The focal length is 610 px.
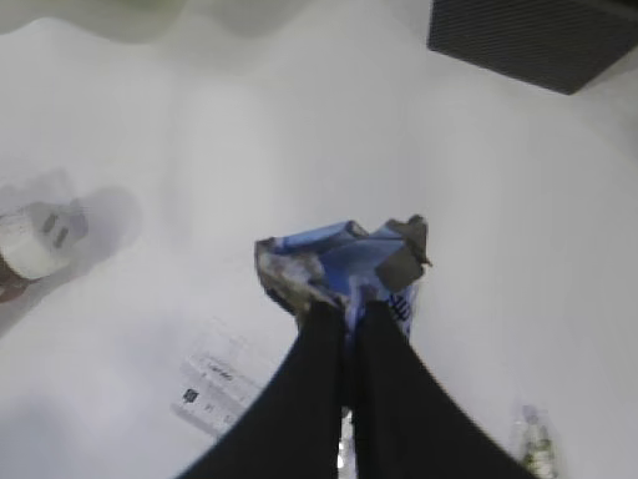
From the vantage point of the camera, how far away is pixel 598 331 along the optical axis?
0.893 ft

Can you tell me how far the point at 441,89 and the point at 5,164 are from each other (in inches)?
8.62

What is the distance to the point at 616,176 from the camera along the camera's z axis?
269mm

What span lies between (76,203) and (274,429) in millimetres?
261

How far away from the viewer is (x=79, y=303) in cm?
31.0

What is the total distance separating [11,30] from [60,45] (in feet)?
0.088

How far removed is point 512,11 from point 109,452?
266 millimetres

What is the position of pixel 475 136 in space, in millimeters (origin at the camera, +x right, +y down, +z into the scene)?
(73, -48, 278)

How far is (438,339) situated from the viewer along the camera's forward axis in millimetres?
283

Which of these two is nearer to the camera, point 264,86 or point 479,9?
point 479,9

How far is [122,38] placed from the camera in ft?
0.994

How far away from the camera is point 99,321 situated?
1.013ft

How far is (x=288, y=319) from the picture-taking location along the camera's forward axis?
0.964 feet

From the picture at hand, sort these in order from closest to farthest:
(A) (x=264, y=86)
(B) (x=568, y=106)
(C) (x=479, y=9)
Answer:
(C) (x=479, y=9)
(B) (x=568, y=106)
(A) (x=264, y=86)

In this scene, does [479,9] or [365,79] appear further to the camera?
[365,79]

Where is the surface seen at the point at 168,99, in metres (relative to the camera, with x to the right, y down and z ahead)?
(-0.074, -0.069, 0.301)

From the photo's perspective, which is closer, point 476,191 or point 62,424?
point 476,191

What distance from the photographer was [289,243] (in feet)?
0.439

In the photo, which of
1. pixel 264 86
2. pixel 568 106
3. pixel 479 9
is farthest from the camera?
pixel 264 86

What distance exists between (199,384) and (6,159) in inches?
5.86

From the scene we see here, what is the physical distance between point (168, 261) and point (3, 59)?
0.134 metres

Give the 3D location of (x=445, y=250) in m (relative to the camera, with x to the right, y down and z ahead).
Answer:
(0.059, 0.005, 0.282)

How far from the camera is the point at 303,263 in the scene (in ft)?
0.417
